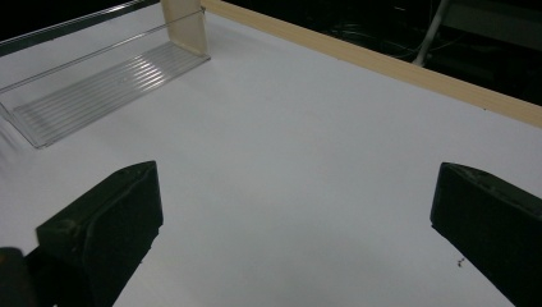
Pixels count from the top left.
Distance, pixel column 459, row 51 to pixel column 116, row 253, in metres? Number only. 2.078
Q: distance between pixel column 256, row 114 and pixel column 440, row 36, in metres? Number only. 1.626
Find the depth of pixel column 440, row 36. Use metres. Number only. 1.514
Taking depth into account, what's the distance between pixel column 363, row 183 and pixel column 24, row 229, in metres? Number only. 0.303
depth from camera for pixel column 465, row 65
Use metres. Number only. 1.565
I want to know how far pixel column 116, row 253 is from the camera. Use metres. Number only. 0.063
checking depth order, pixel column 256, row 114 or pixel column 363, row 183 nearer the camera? pixel column 363, row 183
